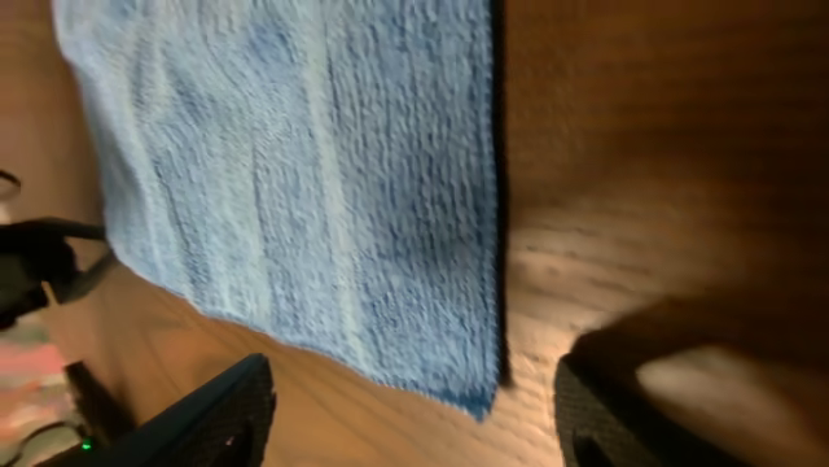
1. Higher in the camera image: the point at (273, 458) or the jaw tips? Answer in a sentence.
The jaw tips are higher in the camera image.
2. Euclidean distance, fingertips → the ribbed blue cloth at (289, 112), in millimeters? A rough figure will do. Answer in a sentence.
The distance from the fingertips to the ribbed blue cloth is 91 mm.
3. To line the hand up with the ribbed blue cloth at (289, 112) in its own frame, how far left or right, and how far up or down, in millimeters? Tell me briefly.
Go 39 mm to the left and 50 mm up.
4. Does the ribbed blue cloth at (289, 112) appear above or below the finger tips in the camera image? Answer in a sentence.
The ribbed blue cloth at (289, 112) appears above the finger tips in the camera image.
